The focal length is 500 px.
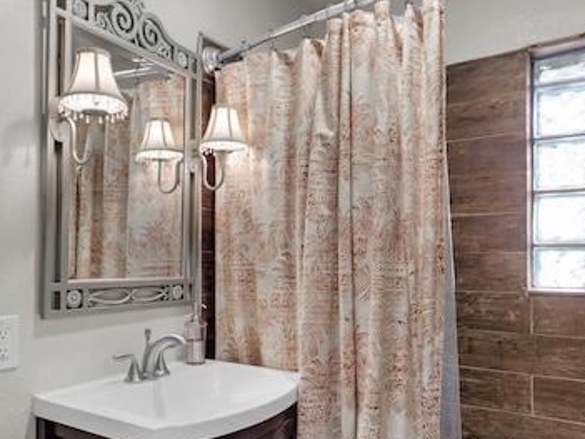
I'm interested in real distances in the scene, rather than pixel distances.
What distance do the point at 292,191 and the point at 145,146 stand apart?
0.52m

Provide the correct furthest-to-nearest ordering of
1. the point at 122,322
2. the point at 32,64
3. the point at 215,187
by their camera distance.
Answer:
the point at 215,187 → the point at 122,322 → the point at 32,64

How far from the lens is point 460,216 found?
2.27 m

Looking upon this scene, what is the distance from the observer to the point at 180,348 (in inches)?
69.6

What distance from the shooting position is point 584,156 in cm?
216

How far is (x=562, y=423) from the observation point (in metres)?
2.02

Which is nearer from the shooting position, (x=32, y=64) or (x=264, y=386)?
(x=32, y=64)

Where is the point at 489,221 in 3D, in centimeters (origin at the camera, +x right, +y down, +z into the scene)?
(81, 2, 221)

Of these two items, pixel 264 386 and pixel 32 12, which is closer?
pixel 32 12

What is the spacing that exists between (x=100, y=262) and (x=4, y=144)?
0.44 m

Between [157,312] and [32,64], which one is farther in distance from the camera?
[157,312]

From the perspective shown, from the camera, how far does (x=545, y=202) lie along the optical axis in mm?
2204

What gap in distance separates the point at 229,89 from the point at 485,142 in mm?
1099

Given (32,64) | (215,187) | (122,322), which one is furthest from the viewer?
(215,187)

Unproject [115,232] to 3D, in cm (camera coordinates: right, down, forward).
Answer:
(-56, 4, 154)

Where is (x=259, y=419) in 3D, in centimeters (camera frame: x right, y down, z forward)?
(-9, 52, 128)

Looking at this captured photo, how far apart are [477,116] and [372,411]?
54.0 inches

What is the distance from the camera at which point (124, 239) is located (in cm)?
157

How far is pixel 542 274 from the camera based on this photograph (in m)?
2.17

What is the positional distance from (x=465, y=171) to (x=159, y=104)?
132cm

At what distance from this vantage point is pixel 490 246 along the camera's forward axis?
2200 millimetres

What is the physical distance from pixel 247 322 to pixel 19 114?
3.37 ft

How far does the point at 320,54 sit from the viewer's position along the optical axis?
1.75 m
